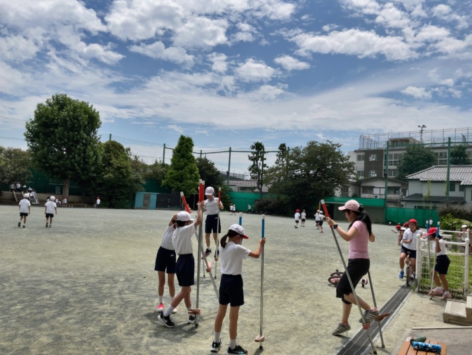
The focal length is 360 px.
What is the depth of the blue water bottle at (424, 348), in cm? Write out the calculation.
Opposite edges: (411, 344), (441, 349)
Actual span ≈ 37.5 cm
Apparent span = √((441 − 411)² + (349 − 344)²) = 30 px
Depth = focal length × actual span ÷ apparent span = 360 × 37.5 ÷ 30 = 450.0 cm
